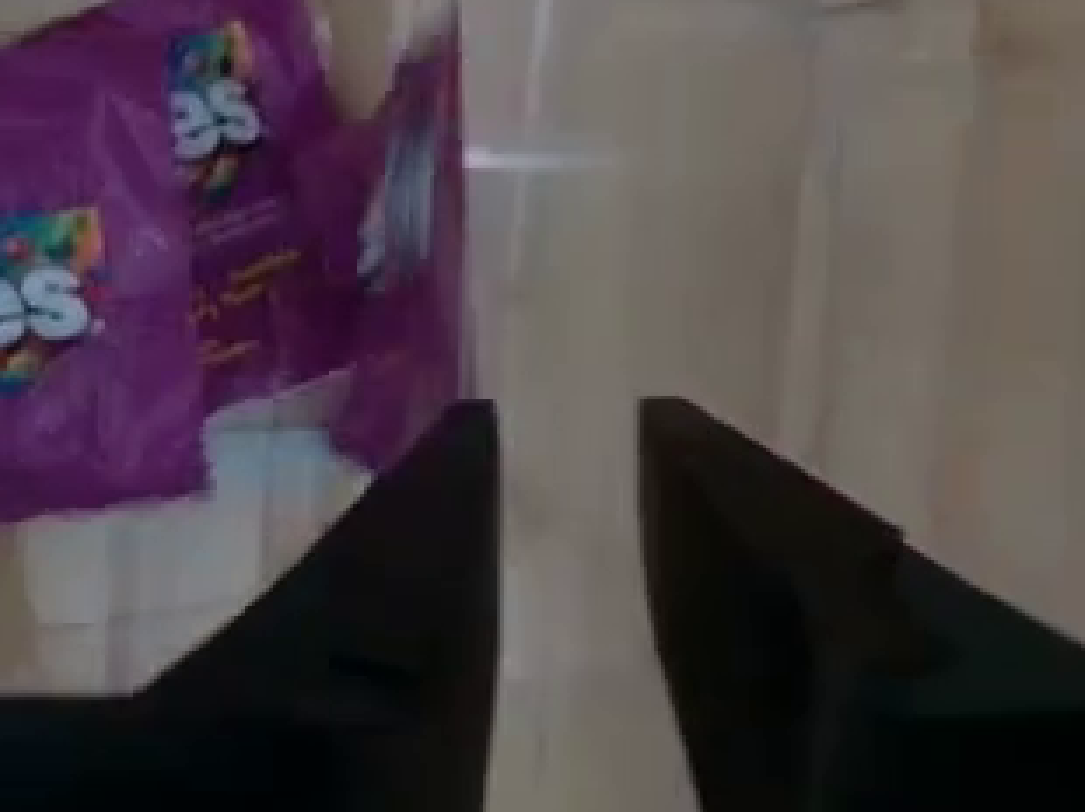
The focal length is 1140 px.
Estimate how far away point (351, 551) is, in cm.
7.4
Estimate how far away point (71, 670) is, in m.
0.195
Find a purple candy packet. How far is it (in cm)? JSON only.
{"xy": [383, 176], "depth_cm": 18.2}
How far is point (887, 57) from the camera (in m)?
0.246
